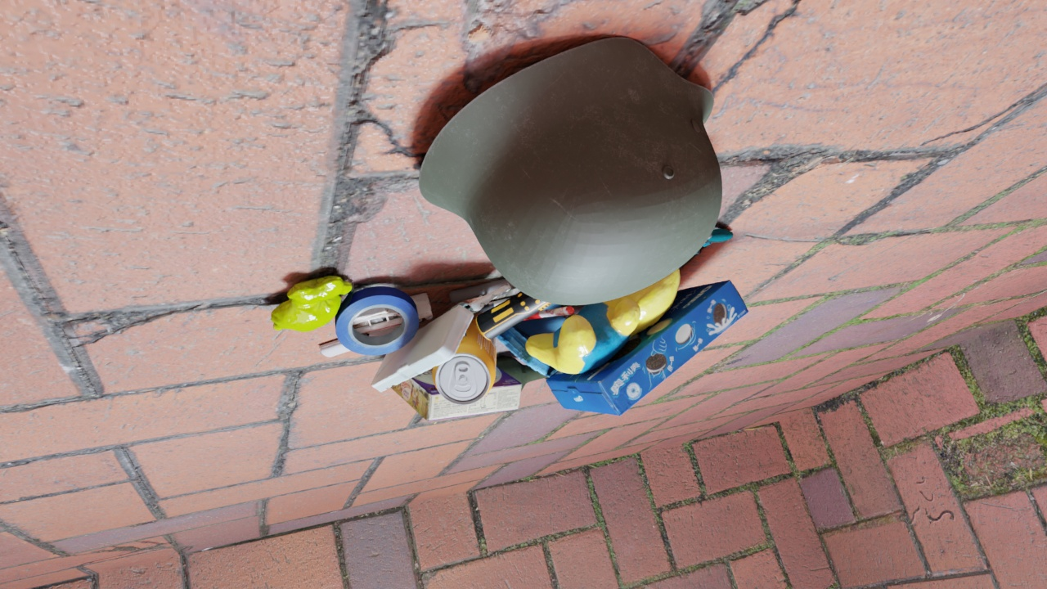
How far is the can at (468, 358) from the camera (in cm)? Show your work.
Edge pixels: (491, 340), (445, 398)
Actual size across the line of sight ≈ 9.6 cm
Size in the image = √((491 - 445)² + (398 - 340)²) = 74 px
Focal length ≈ 750 px
Depth = focal length × actual size / size in the image = 750 × 9.6 / 74 = 97.3 cm
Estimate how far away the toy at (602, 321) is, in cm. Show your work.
Edge pixels: (529, 355), (679, 272)
Actual size across the line of sight ≈ 22.3 cm
Size in the image = √((679 - 529)² + (355 - 272)²) = 171 px
Depth = focal length × actual size / size in the image = 750 × 22.3 / 171 = 97.8 cm
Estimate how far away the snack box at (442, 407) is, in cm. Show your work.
Edge pixels: (397, 394), (522, 386)
Actual size across the line of sight ≈ 17.7 cm
Size in the image = √((522 - 397)² + (394 - 386)²) = 125 px
Depth = focal length × actual size / size in the image = 750 × 17.7 / 125 = 106.2 cm
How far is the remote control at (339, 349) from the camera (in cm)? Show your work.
Edge pixels: (320, 353), (399, 327)
Actual size across the line of sight ≈ 10.9 cm
Size in the image = √((399 - 320)² + (353 - 327)²) = 83 px
Depth = focal length × actual size / size in the image = 750 × 10.9 / 83 = 98.5 cm
